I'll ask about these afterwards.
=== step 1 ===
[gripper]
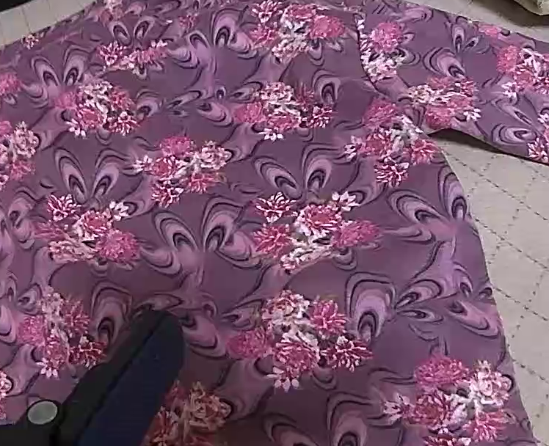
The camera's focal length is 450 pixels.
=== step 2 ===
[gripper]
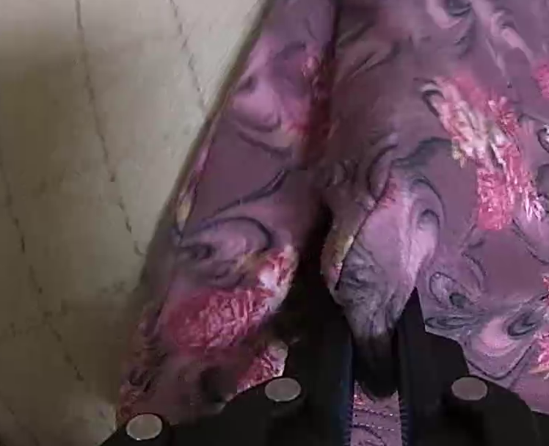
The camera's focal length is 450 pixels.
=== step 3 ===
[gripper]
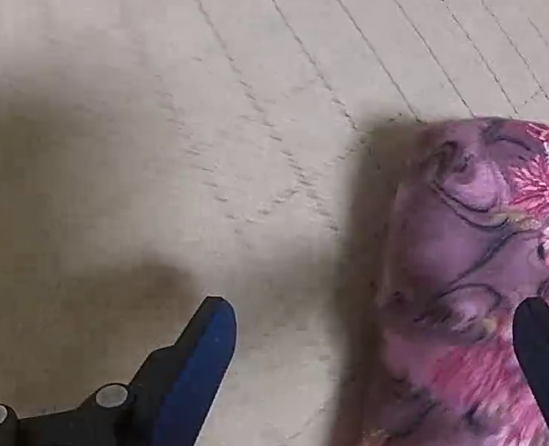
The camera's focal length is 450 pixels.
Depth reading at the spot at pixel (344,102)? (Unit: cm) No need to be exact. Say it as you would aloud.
nineteen centimetres
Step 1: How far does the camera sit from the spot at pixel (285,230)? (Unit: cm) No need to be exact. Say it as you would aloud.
twenty-seven centimetres
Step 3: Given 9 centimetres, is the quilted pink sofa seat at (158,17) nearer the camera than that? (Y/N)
N
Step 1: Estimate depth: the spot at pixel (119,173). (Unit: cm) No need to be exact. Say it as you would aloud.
thirty centimetres
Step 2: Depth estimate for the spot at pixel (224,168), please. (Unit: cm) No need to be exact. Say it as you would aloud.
fifteen centimetres
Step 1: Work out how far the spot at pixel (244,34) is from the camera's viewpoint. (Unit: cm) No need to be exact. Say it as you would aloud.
thirty-five centimetres
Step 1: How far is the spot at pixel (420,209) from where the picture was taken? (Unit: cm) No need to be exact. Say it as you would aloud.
twenty-six centimetres
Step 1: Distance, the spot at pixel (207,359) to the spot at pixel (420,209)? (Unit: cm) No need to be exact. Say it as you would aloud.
fifteen centimetres
